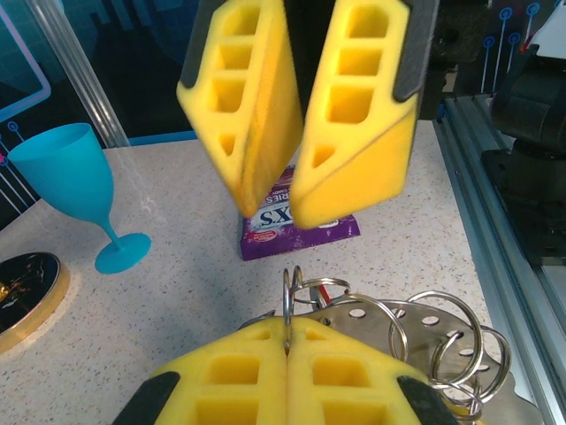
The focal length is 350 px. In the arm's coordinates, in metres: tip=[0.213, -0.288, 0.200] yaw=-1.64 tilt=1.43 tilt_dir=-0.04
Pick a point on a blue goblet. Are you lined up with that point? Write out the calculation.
Blue goblet: pixel (62, 161)
Where the gripper would land if lowered vertically: below the image
Gap right in the image: about -0.229 m
Gap up in the image: about 0.240 m
Image right, in the arm's axes = (cos(yaw), sin(yaw)) = (cos(-1.64), sin(-1.64)) = (-0.069, -0.998)
Image up, in the arm's axes = (-sin(yaw), cos(yaw)) = (0.998, -0.069)
Move = gap right * image right + gap up * image up = -0.229 * (-0.069, -0.998) + 0.240 * (0.998, -0.069) = (0.255, 0.212) m
Goal = tip + move = (0.213, -0.288) + (0.255, 0.212) = (0.468, -0.076) m
Distance to move = sqrt(0.255^2 + 0.212^2) = 0.332 m
Lined up (within 0.02 m)? 0.332 >= 0.02, so no
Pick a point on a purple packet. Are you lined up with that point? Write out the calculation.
Purple packet: pixel (270, 234)
Where the gripper would land if lowered vertically: below the image
Gap right in the image: about -0.055 m
Gap up in the image: about 0.253 m
Image right, in the arm's axes = (cos(yaw), sin(yaw)) = (cos(-1.64), sin(-1.64)) = (-0.069, -0.998)
Image up, in the arm's axes = (-sin(yaw), cos(yaw)) = (0.998, -0.069)
Move = gap right * image right + gap up * image up = -0.055 * (-0.069, -0.998) + 0.253 * (0.998, -0.069) = (0.256, 0.037) m
Goal = tip + move = (0.213, -0.288) + (0.256, 0.037) = (0.469, -0.251) m
Distance to move = sqrt(0.256^2 + 0.037^2) = 0.259 m
Lined up (within 0.02 m)? 0.259 >= 0.02, so no
